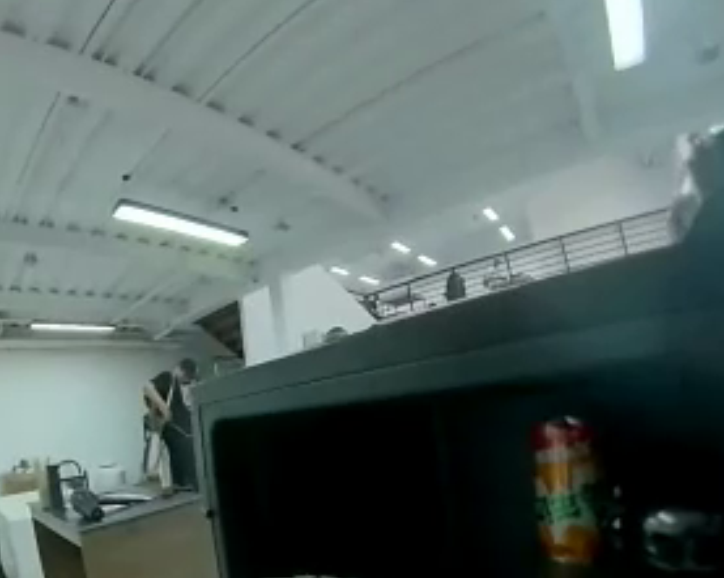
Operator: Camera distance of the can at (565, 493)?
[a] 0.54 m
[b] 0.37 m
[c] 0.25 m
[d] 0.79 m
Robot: c
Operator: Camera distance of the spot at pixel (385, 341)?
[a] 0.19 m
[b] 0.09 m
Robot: a
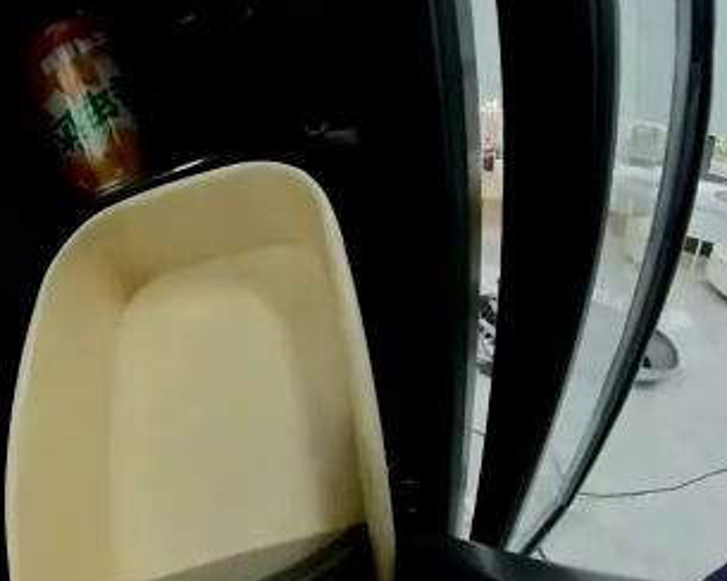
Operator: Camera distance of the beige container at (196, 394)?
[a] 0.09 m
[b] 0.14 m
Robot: b
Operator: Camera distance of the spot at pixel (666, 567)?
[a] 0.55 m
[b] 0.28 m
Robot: a
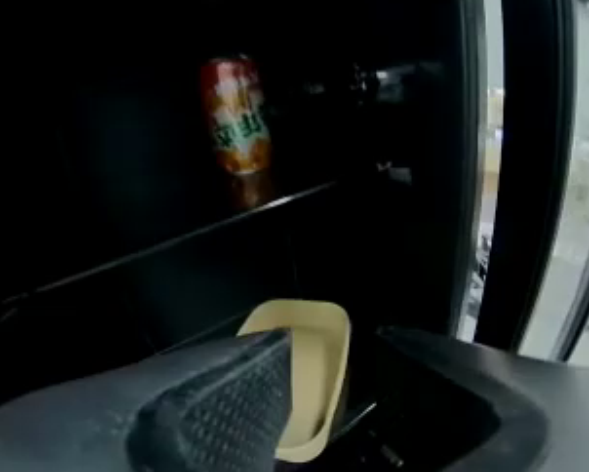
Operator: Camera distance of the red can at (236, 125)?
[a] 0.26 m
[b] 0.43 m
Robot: a
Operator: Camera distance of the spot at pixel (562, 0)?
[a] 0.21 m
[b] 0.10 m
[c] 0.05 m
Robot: b
